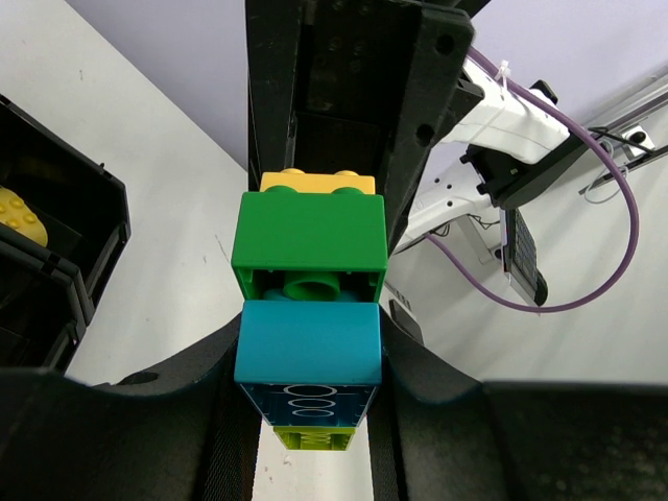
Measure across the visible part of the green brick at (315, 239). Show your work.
Real size ≈ 3.2 cm
Endpoints: (233, 247), (385, 234)
Apparent size = sqrt((385 - 233)^2 + (247 - 234)^2) = 153 px
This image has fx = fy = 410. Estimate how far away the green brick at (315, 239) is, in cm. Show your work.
Distance = focal length * real size / apparent size = 410 * 3.2 / 153 = 8.6 cm
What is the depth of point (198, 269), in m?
0.518
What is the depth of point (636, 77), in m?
0.736
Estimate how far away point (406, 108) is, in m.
0.154
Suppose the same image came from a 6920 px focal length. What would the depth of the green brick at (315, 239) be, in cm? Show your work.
Distance = focal length * real size / apparent size = 6920 * 3.2 / 153 = 144.7 cm
